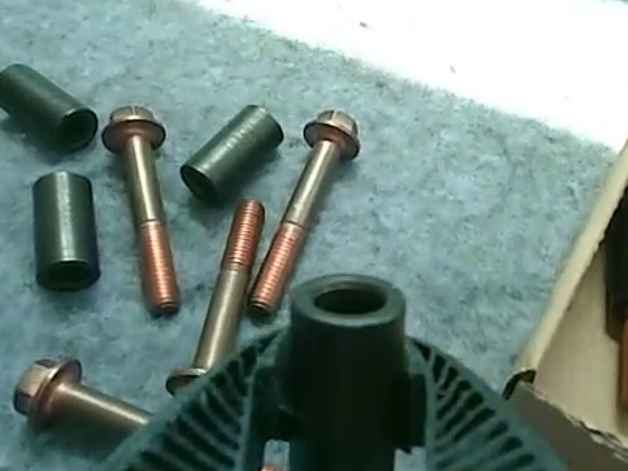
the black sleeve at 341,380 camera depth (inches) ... 4.3
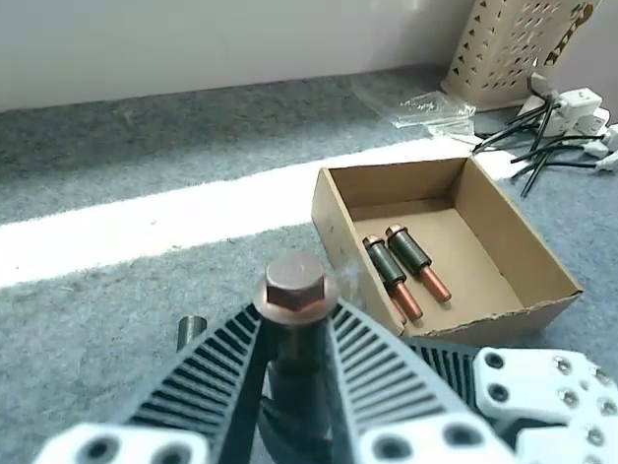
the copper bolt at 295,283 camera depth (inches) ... 4.2
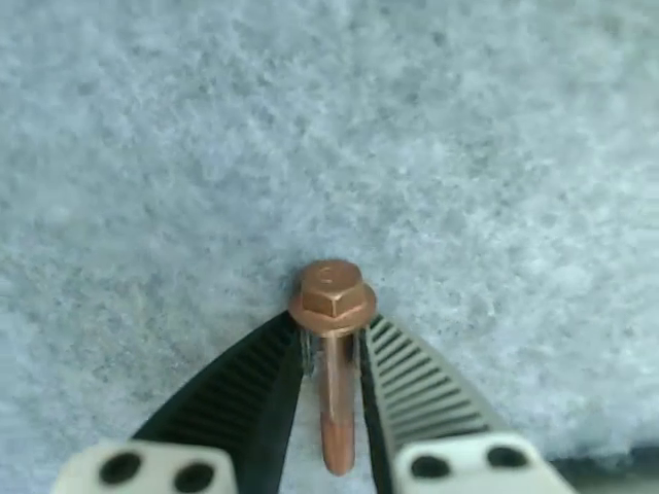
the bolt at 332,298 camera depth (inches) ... 3.9
